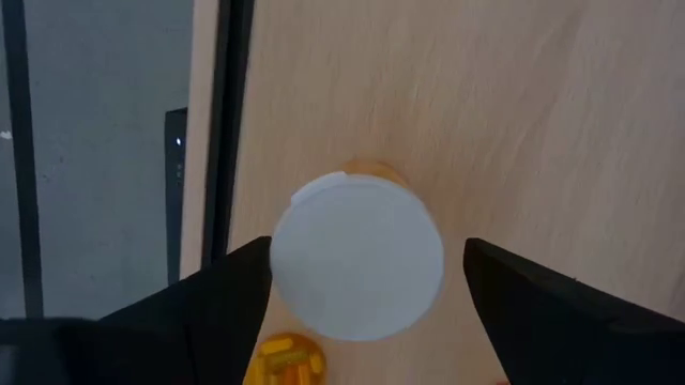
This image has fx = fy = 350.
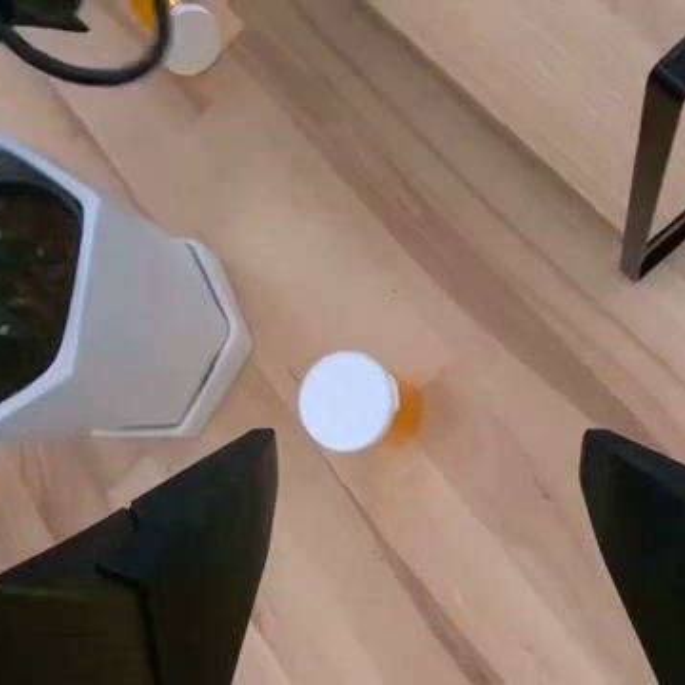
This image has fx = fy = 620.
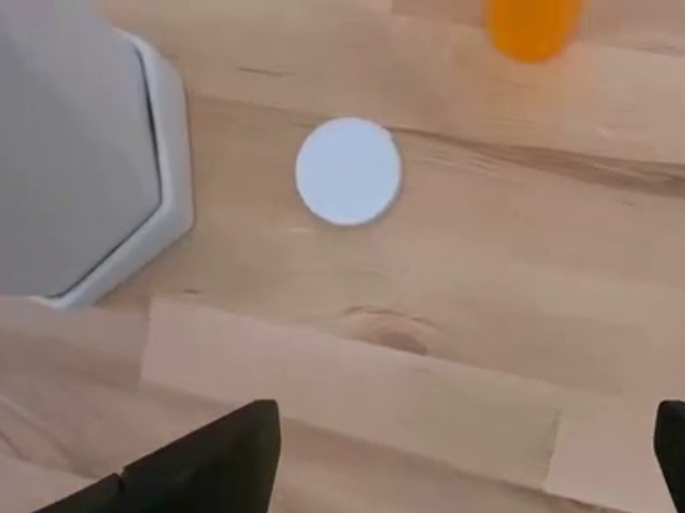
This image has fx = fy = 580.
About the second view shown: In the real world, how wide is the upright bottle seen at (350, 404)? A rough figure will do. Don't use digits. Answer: forty-three millimetres
